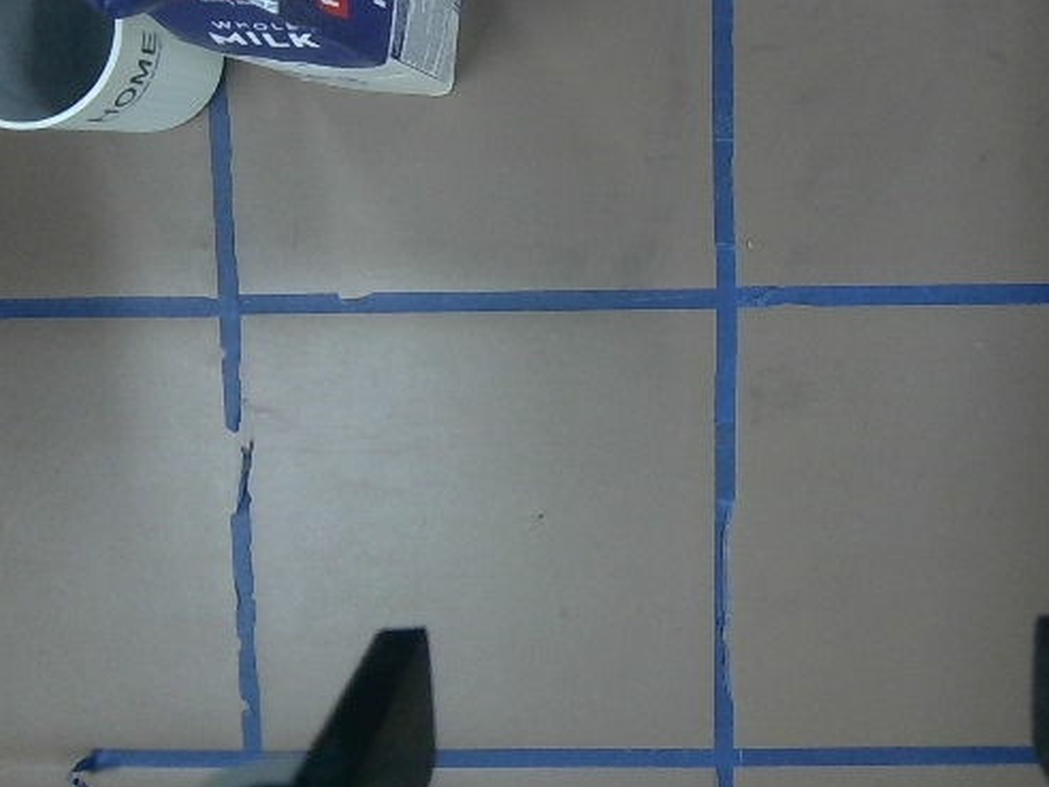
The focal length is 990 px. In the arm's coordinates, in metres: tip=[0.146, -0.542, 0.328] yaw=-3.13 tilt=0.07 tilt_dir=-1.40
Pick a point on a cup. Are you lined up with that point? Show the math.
Cup: at (54, 62)
Where the gripper would land: (687, 374)
Offset right in the picture ≈ -0.288 m
Offset up in the picture ≈ 0.154 m
Picture right, in the arm's axes = (cos(yaw), sin(yaw)) = (cos(-3.13), sin(-3.13)) = (-1.000, -0.012)
Picture up, in the arm's axes = (-sin(yaw), cos(yaw)) = (0.012, -1.000)
Move = offset right · picture right + offset up · picture up = -0.288 · (-1.000, -0.012) + 0.154 · (0.012, -1.000) = (0.290, -0.151) m
New position = tip + move = (0.146, -0.542) + (0.290, -0.151) = (0.436, -0.693) m
Length of the move = √(0.290² + (-0.151)²) = 0.327 m
Lined up (within 0.02 m)? 0.327 ≥ 0.02, so no
